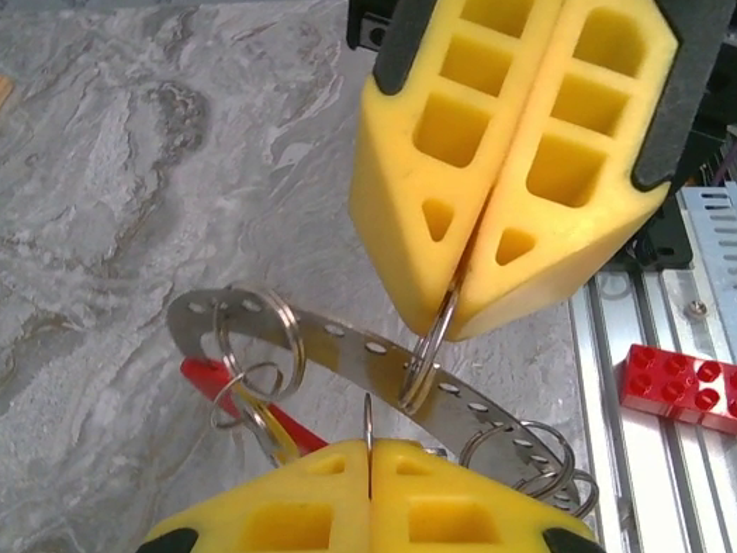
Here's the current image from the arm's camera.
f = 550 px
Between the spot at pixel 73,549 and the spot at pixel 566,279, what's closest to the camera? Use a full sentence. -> When the spot at pixel 73,549 and the spot at pixel 566,279 are compared by distance to the camera, the closer is the spot at pixel 566,279.
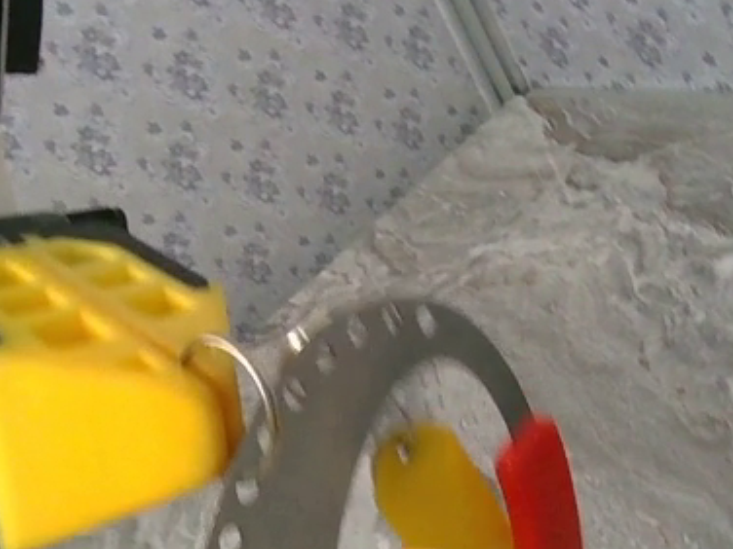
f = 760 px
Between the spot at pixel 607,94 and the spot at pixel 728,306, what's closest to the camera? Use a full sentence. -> When the spot at pixel 607,94 and the spot at pixel 728,306 are compared by distance to the camera, the closer is the spot at pixel 728,306.
